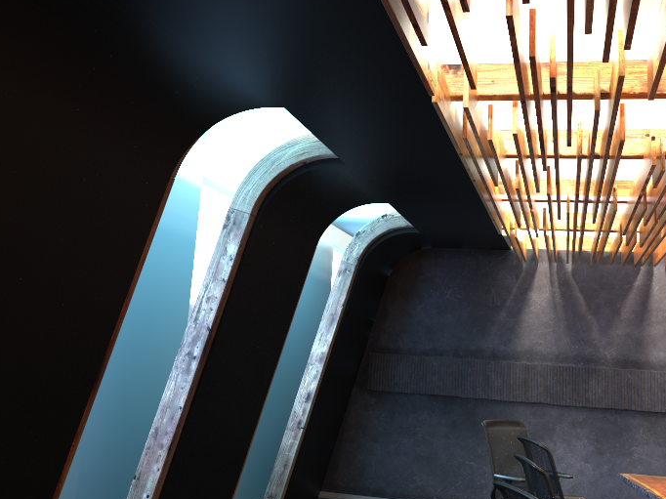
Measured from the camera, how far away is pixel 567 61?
335 cm

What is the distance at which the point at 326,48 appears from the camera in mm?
3753

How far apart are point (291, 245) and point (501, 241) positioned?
3426mm

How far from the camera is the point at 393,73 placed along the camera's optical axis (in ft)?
13.3

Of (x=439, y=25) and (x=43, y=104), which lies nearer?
(x=43, y=104)

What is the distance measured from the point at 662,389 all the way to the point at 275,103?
7038mm

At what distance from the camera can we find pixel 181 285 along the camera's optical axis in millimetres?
7890

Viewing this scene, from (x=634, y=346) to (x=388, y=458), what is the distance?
3.18 metres

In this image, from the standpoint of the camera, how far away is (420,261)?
1085 centimetres

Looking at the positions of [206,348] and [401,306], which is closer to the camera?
[206,348]

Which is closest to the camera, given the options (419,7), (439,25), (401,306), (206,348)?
(419,7)

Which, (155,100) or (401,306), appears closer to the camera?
(155,100)

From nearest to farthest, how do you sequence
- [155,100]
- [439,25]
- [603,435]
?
1. [155,100]
2. [439,25]
3. [603,435]

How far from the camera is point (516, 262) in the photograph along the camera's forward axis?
1055cm

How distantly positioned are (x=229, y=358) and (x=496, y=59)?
9.89ft

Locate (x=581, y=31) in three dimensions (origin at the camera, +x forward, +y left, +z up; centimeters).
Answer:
(471, -140, 122)

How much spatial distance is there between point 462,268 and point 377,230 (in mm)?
1820

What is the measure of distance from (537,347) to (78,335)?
699 centimetres

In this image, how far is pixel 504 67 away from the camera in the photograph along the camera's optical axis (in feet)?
14.6

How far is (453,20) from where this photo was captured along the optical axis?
3.01 metres

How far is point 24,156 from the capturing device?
3.63m

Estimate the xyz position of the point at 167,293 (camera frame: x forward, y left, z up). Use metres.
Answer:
(7.63, 1.45, -0.38)

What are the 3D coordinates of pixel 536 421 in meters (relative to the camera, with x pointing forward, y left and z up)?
(10.27, -2.37, -1.97)
